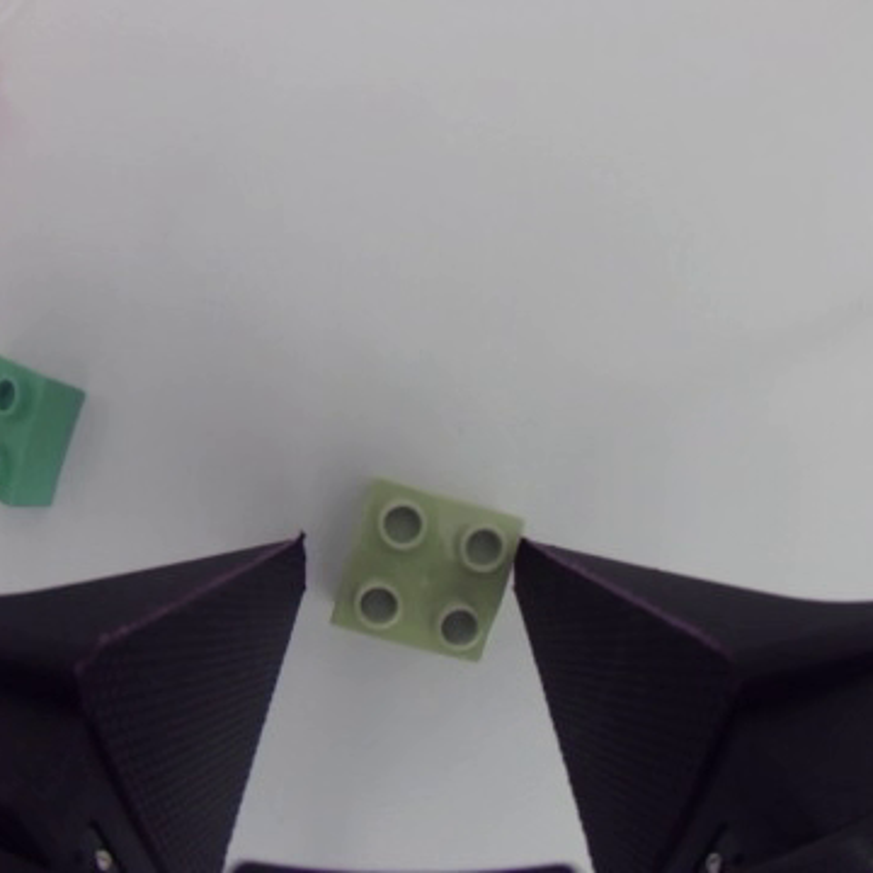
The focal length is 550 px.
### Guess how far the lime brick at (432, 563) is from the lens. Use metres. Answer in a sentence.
From the viewpoint of this photo, the lime brick at (432, 563) is 0.102 metres away.

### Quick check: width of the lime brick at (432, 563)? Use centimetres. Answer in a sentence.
Measured across, the lime brick at (432, 563) comes to 3.0 centimetres.

